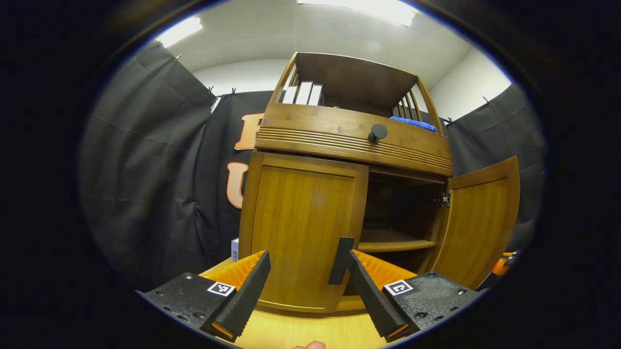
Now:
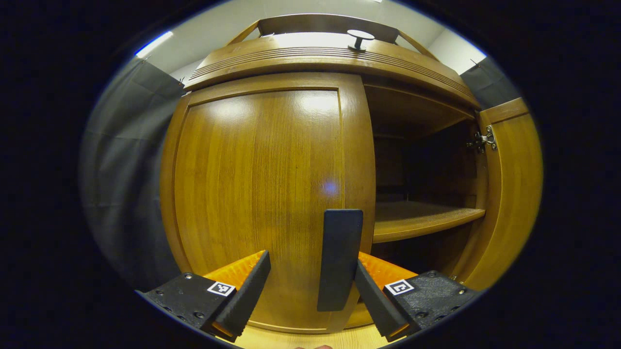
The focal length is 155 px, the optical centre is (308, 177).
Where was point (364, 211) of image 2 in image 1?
[354, 238]
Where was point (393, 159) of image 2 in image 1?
[384, 197]
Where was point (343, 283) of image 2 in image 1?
[342, 268]
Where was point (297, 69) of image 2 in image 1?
[335, 158]
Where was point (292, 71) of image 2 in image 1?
[332, 158]
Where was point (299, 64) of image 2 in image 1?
[337, 155]
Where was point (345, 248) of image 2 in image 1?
[345, 252]
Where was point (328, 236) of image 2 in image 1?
[339, 246]
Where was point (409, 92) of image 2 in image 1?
[396, 173]
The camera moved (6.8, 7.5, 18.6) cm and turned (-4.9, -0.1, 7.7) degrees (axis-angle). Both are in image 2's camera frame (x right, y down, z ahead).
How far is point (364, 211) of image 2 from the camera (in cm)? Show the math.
In image 1: (354, 238)
Lens distortion: too large to triangulate
Estimated depth ~ 14.6 cm
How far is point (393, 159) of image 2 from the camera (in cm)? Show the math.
In image 1: (384, 197)
Lens distortion: too large to triangulate
Estimated depth ~ 49.4 cm
